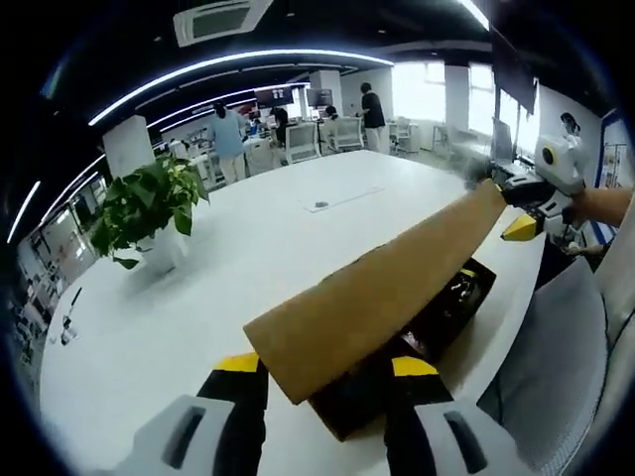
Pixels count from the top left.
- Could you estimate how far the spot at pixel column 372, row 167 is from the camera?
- Around 91.5cm.
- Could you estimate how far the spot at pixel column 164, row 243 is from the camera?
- Around 41.0cm.
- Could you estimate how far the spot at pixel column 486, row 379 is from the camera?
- Around 19.7cm.
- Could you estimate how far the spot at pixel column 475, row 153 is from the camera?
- Around 155.1cm.
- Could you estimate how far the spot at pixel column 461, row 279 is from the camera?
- Around 25.0cm.
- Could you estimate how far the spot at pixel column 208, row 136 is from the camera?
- Around 200.1cm.
